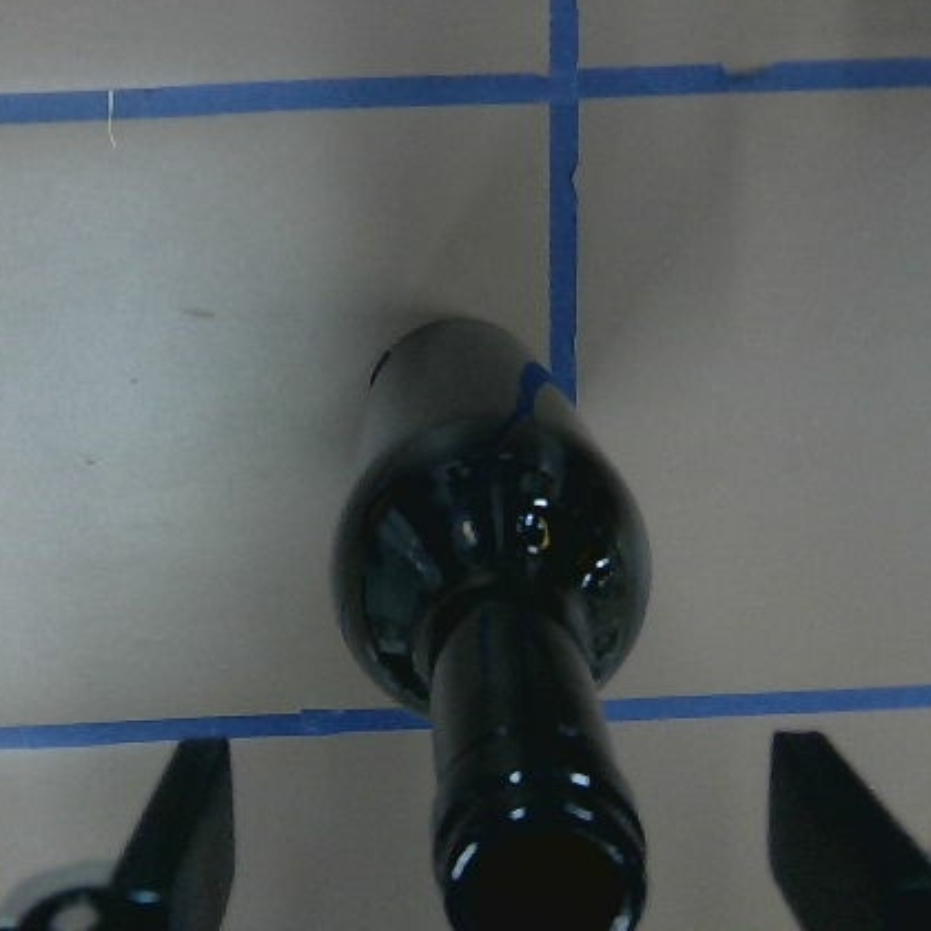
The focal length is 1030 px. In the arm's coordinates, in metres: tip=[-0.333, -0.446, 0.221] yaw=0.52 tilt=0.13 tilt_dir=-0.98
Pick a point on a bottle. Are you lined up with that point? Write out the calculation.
Bottle: pixel (490, 564)
Where the gripper would land: (495, 770)
Gap right in the picture: about 0.002 m
Gap up in the picture: about 0.016 m
Picture right, in the arm's axes = (cos(yaw), sin(yaw)) = (cos(0.52), sin(0.52)) = (0.868, 0.497)
Picture up, in the arm's axes = (-sin(yaw), cos(yaw)) = (-0.497, 0.868)
Move = gap right * picture right + gap up * picture up = 0.002 * (0.868, 0.497) + 0.016 * (-0.497, 0.868) = (-0.006, 0.015) m
Goal = tip + move = (-0.333, -0.446) + (-0.006, 0.015) = (-0.339, -0.431) m
Distance to move = sqrt((-0.006)^2 + 0.015^2) = 0.016 m
Lined up (within 0.02 m)? 0.016 < 0.02, so yes
